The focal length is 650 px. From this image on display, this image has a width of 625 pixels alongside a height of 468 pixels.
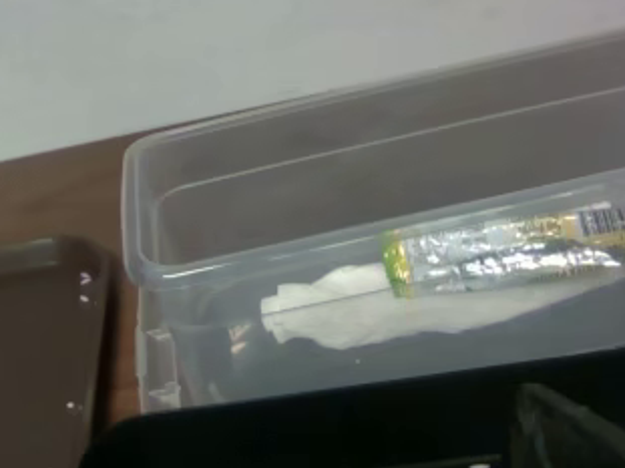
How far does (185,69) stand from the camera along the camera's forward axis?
0.57 m

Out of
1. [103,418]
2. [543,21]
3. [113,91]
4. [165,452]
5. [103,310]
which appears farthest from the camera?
[543,21]

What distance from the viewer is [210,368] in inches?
13.01

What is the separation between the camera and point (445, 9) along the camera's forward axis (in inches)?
23.46

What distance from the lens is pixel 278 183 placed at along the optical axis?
1.320 ft

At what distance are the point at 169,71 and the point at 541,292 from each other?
37.4 cm

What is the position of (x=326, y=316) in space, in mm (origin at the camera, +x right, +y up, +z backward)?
(5, -41, -337)

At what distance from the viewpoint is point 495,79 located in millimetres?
396

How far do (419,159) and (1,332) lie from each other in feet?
0.91

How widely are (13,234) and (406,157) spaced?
0.29 m

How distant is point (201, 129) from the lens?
14.08 inches

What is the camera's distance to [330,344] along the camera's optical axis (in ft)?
1.09

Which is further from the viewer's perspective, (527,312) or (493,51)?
(493,51)

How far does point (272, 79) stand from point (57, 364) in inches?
13.56

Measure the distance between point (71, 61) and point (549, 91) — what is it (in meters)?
0.38

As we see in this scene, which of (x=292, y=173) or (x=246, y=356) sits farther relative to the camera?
(x=292, y=173)

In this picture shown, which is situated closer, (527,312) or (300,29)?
(527,312)

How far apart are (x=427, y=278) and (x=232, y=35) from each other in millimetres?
327

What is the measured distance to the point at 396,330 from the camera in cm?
34.0

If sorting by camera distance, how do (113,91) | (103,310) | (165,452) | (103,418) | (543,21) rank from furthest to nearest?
(543,21) → (113,91) → (103,310) → (103,418) → (165,452)

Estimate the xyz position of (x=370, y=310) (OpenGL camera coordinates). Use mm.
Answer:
(27, -38, -339)

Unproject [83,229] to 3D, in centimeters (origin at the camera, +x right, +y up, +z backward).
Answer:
(-17.0, 0.2, -46.5)

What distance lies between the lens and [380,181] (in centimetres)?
42.0
